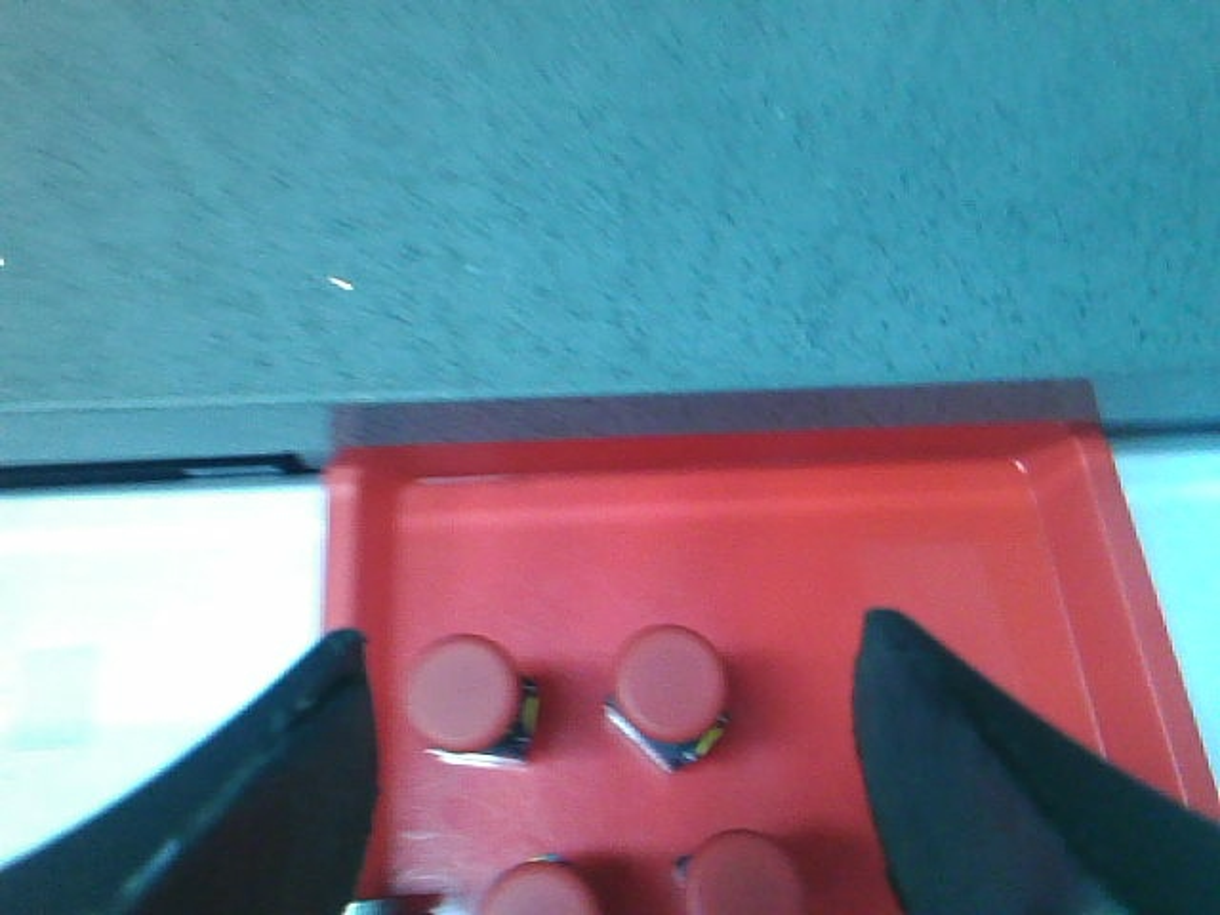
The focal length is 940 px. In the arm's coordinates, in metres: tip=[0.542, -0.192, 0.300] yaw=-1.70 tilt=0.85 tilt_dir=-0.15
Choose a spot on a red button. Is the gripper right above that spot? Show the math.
Red button: at (464, 685)
Spot straight below the gripper: (607, 859)
Offset right in the image ≈ -0.046 m
Offset up in the image ≈ 0.046 m
Image right, in the arm's axes = (cos(yaw), sin(yaw)) = (cos(-1.70), sin(-1.70)) = (-0.129, -0.992)
Image up, in the arm's axes = (-sin(yaw), cos(yaw)) = (0.992, -0.129)
Move = offset right · image right + offset up · image up = -0.046 · (-0.129, -0.992) + 0.046 · (0.992, -0.129) = (0.052, 0.040) m
Target = tip + move = (0.542, -0.192) + (0.052, 0.040) = (0.594, -0.152) m
Distance to move = √(0.052² + 0.040²) = 0.066 m
Lined up (within 0.02 m)? 0.066 ≥ 0.02, so no
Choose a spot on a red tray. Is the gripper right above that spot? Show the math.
Red tray: at (553, 548)
Spot straight below the gripper: (607, 859)
Offset right in the image ≈ -0.022 m
Offset up in the image ≈ 0.121 m
Image right, in the arm's axes = (cos(yaw), sin(yaw)) = (cos(-1.70), sin(-1.70)) = (-0.129, -0.992)
Image up, in the arm's axes = (-sin(yaw), cos(yaw)) = (0.992, -0.129)
Move = offset right · image right + offset up · image up = -0.022 · (-0.129, -0.992) + 0.121 · (0.992, -0.129) = (0.123, 0.006) m
Target = tip + move = (0.542, -0.192) + (0.123, 0.006) = (0.665, -0.186) m
Distance to move = √(0.123² + 0.006²) = 0.123 m
Lined up (within 0.02 m)? 0.123 ≥ 0.02, so no
